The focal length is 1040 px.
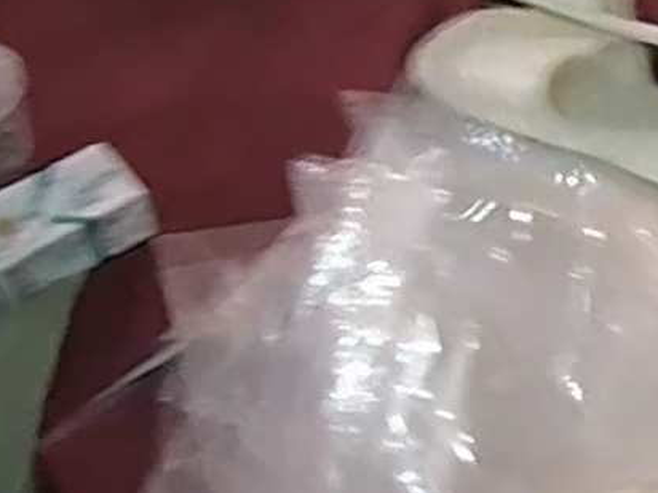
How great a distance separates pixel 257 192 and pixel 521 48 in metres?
0.214

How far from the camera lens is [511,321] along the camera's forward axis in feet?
1.928

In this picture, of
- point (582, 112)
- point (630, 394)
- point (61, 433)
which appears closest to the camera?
point (630, 394)

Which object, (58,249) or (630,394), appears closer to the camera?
(630,394)

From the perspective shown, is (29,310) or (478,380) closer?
(478,380)

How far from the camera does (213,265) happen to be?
0.652m

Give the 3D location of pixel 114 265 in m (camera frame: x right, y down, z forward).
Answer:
(-0.141, 0.013, 0.683)

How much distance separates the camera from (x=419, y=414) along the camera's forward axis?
0.570 meters

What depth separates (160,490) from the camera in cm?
57.1

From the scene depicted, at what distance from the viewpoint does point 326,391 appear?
0.560 m

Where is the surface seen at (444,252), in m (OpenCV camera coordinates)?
(0.069, 0.004, 0.623)

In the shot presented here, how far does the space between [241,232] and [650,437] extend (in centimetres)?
28.0

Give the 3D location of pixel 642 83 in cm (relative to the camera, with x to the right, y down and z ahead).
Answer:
(22.9, -11.9, 75.4)

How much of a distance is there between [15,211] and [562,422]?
366 millimetres

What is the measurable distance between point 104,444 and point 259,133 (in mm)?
235

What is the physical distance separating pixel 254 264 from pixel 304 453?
0.466 feet

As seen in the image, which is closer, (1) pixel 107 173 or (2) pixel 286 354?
(2) pixel 286 354

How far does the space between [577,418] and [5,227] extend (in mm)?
371

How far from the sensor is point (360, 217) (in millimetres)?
646

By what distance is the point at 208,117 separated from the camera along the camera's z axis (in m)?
0.734

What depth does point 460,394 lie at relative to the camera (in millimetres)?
579

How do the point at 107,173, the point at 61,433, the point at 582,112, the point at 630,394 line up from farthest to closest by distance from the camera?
the point at 582,112, the point at 107,173, the point at 61,433, the point at 630,394

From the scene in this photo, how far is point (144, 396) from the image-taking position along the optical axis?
1.979 ft
